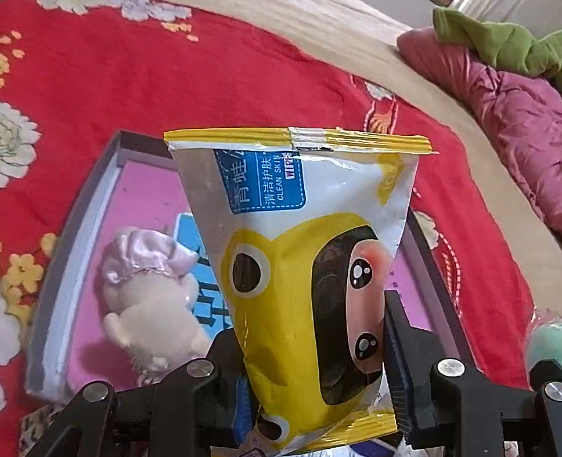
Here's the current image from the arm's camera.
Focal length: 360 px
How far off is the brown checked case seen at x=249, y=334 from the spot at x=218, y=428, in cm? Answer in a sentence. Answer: I don't see the brown checked case anywhere in the frame.
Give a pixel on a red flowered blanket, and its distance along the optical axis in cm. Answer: x=103, y=70, 34.5 centimeters
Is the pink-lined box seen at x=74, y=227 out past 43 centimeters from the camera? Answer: No.
